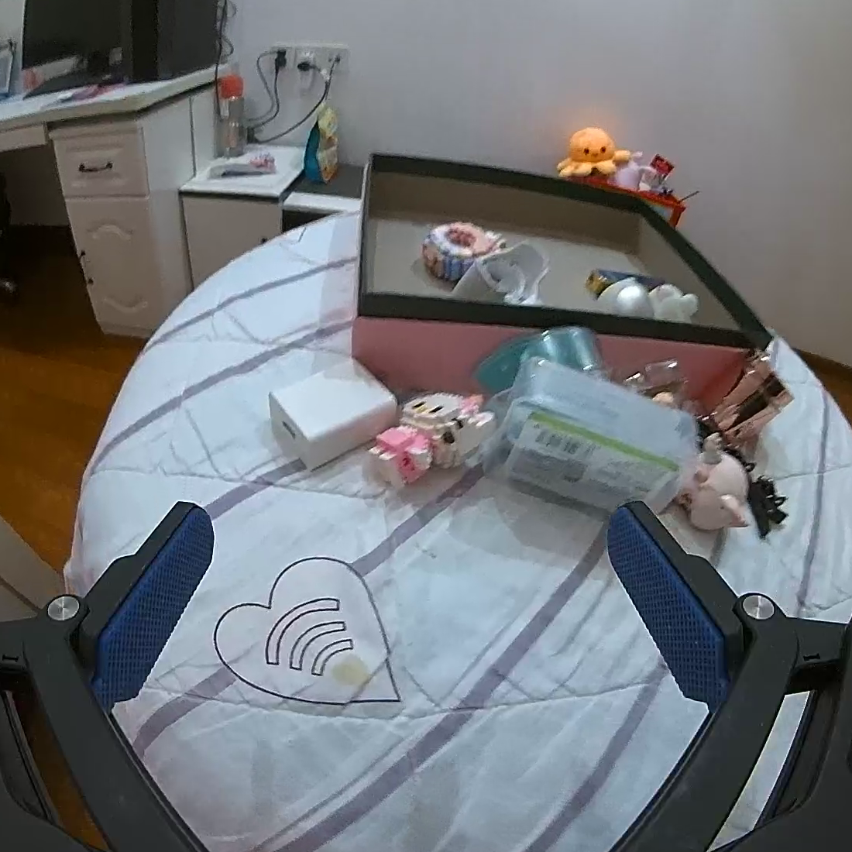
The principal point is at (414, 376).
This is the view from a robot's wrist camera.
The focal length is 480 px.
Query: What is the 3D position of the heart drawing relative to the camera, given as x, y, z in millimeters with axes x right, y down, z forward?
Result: -36, 99, 151
